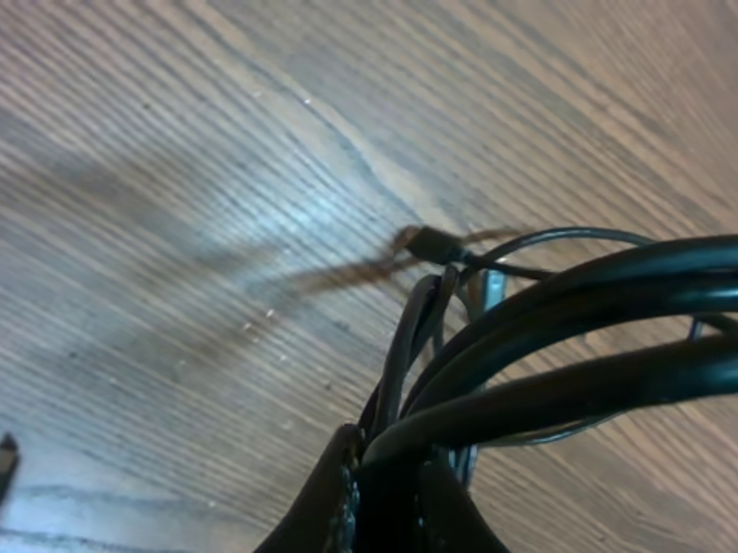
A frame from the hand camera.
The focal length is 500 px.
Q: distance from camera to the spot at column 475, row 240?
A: 23.7 cm
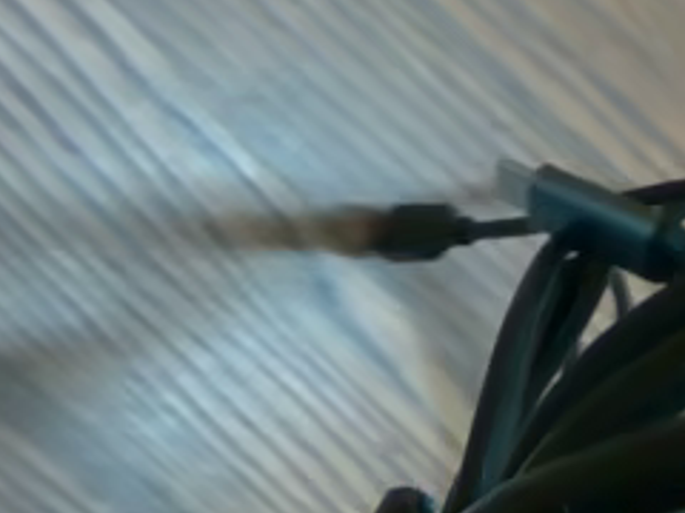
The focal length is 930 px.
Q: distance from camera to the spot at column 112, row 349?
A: 22.5 cm
